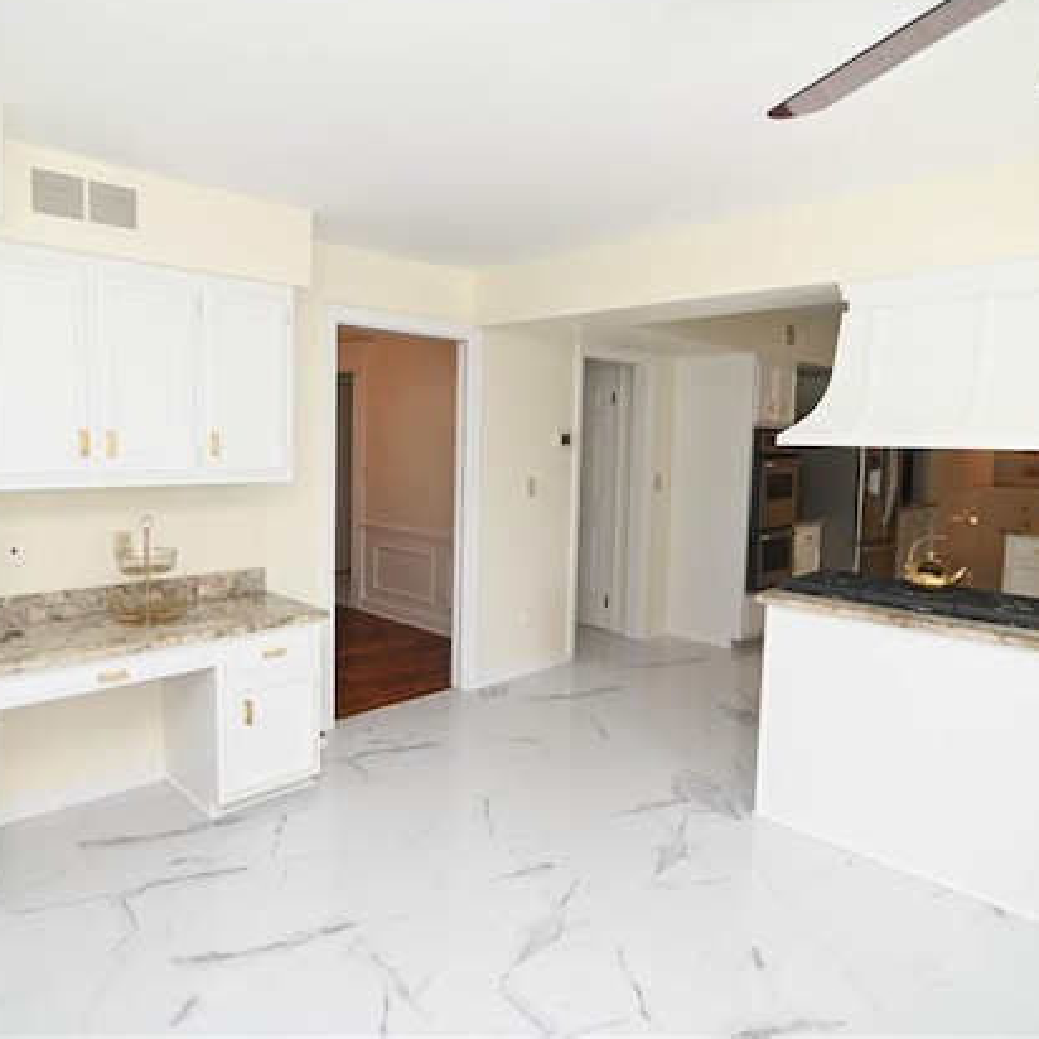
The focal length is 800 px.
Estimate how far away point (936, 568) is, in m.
3.314
